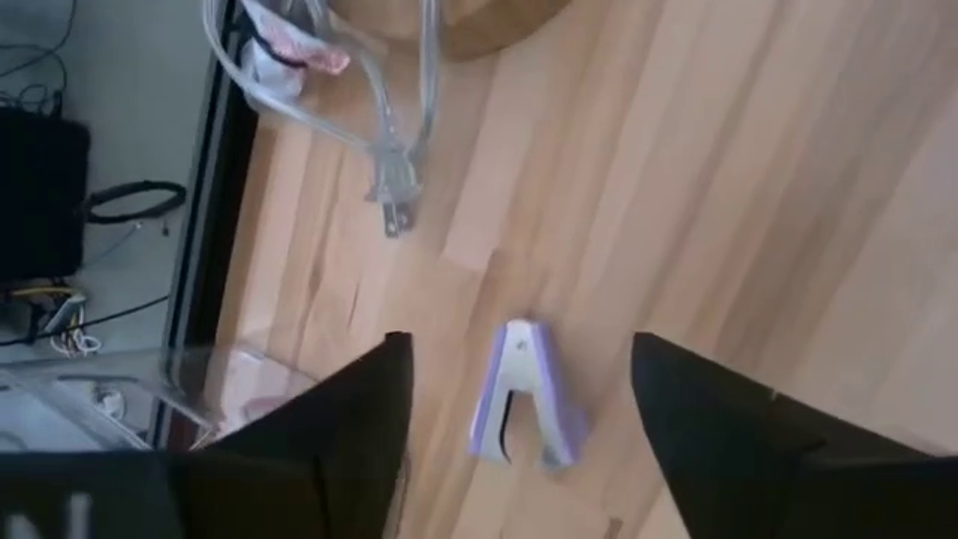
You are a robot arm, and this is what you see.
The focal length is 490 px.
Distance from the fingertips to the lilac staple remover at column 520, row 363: 8.2cm.
